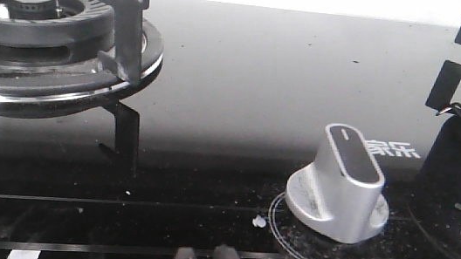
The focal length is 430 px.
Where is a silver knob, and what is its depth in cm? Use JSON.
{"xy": [333, 195], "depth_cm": 16.9}
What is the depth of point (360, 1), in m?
0.574
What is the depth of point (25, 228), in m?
0.176
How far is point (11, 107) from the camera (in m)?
0.245
